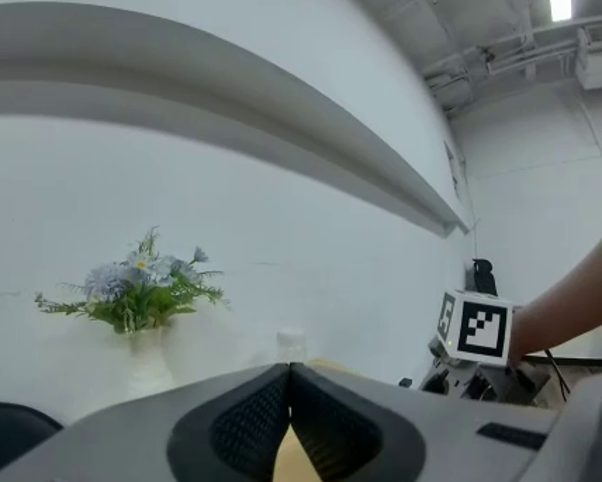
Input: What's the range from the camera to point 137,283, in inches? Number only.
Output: 8.5
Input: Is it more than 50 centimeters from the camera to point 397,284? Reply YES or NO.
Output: YES
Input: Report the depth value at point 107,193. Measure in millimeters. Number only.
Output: 306
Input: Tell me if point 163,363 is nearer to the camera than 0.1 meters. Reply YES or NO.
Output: NO
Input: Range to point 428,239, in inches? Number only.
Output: 55.7
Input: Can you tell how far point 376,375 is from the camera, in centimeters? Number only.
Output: 81.3
